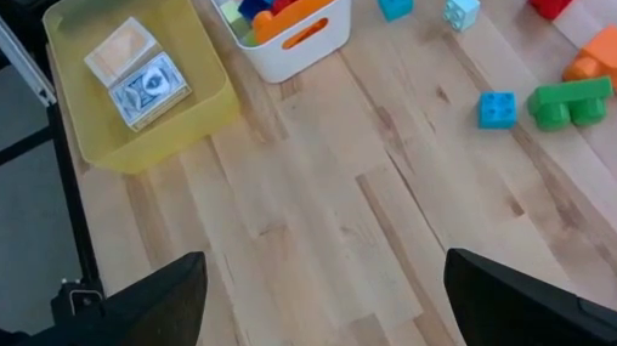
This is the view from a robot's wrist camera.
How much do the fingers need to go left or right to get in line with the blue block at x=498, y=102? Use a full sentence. Taken left-right from the claw, the blue block at x=498, y=102 is located 19.2 centimetres to the right.
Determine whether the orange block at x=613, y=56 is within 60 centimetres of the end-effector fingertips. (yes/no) yes
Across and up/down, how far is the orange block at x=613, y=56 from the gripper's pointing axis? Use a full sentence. The sideways and vertical offset from the gripper's axis to the orange block at x=613, y=56 is 29.2 centimetres to the right and 5.7 centimetres up.
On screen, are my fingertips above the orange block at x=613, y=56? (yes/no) No.
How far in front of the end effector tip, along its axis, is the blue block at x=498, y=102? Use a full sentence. Projected onto the approach axis, the distance from the fingertips to the blue block at x=498, y=102 comes to 31.4 centimetres.
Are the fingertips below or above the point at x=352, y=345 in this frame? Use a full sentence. The fingertips appear above the point at x=352, y=345 in the frame.
